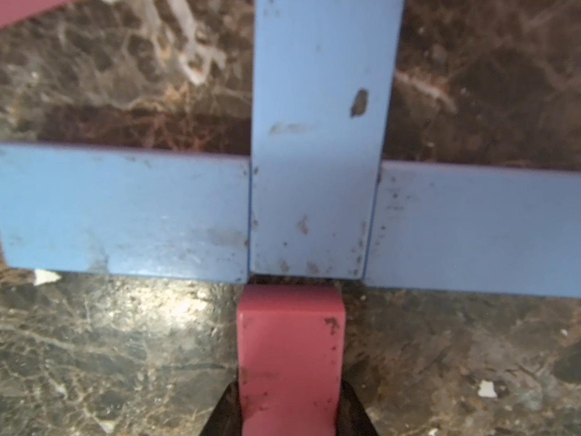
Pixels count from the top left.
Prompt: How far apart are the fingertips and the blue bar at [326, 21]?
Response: About 10 centimetres.

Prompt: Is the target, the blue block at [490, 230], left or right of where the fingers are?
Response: It's right for the blue block at [490, 230].

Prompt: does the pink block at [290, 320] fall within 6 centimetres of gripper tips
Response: Yes.

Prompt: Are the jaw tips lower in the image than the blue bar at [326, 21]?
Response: Yes.

